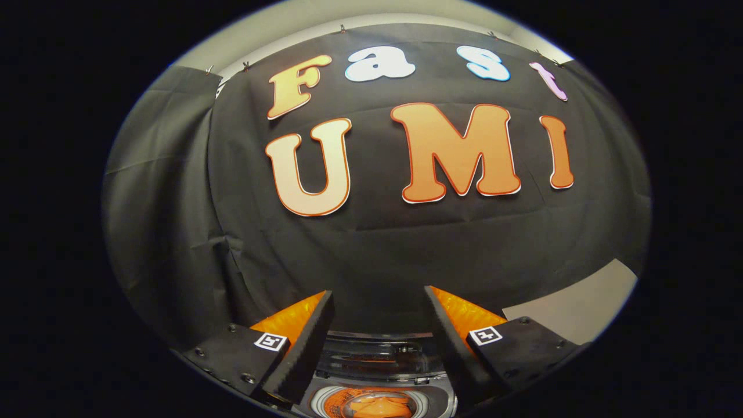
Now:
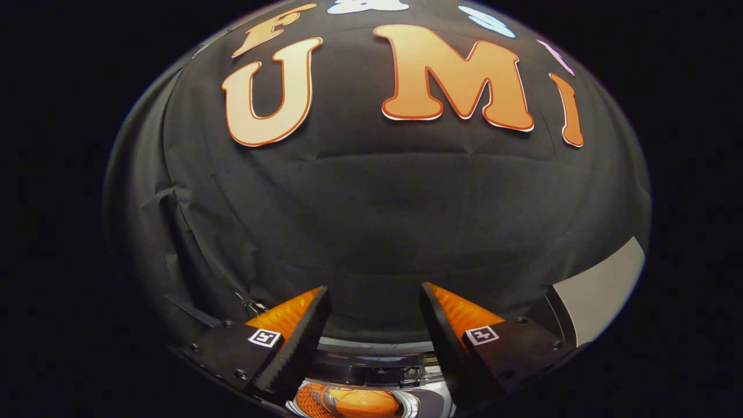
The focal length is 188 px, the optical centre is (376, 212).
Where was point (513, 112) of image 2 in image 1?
[502, 180]
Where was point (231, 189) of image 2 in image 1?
[280, 245]
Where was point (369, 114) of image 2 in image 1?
[393, 199]
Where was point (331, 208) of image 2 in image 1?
[367, 265]
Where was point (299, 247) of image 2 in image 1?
[340, 292]
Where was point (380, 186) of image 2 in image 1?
[403, 250]
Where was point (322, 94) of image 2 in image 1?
[356, 180]
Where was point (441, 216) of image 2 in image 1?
[448, 268]
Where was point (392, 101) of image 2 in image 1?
[409, 188]
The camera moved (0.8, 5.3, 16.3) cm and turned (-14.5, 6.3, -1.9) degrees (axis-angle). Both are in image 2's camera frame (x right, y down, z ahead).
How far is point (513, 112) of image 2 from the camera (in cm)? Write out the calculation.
Match in image 1: (502, 180)
Lens distortion: too large to triangulate
Estimated depth ≈ 26.9 cm
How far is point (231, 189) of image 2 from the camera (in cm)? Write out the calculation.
Match in image 1: (280, 245)
Lens distortion: too large to triangulate
Estimated depth ≈ 42.4 cm
